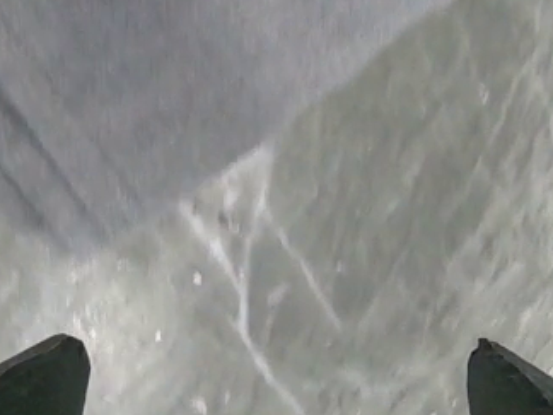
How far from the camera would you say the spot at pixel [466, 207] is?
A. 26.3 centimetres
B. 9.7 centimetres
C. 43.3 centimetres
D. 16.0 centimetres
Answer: A
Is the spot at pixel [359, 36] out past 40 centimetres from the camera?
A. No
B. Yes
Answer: A
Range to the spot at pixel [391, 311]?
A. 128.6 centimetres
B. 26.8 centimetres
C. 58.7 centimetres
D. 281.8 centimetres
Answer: B
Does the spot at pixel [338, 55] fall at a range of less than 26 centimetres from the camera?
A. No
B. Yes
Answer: B
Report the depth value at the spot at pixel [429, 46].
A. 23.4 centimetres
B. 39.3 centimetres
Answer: A
